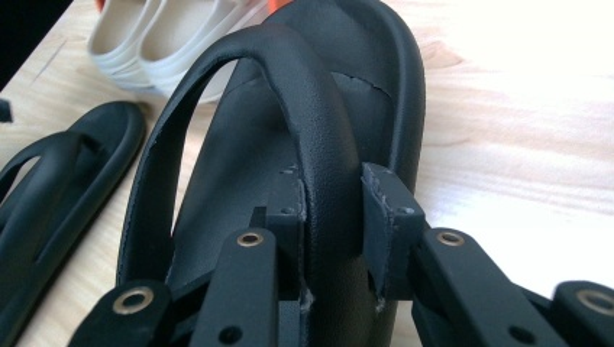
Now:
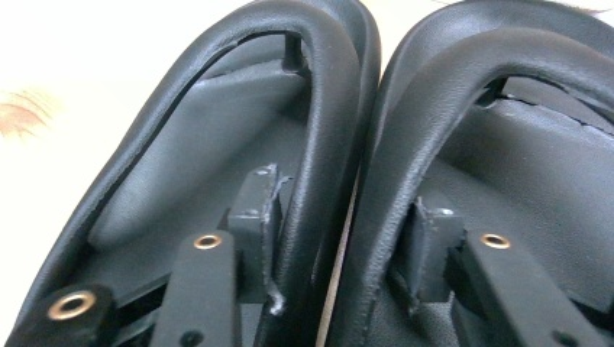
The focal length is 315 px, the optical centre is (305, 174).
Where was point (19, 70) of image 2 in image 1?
out of view
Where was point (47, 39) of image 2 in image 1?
out of view
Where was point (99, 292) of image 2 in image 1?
on the gripper
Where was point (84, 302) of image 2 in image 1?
on the gripper
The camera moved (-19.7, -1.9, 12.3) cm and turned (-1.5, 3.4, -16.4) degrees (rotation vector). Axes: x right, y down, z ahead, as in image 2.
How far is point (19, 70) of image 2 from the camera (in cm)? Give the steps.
In image 1: out of view, so can't triangulate
Estimated depth ≈ 23.1 cm
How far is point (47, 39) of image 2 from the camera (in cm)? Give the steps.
In image 1: out of view, so can't triangulate
Estimated depth ≈ 24.4 cm
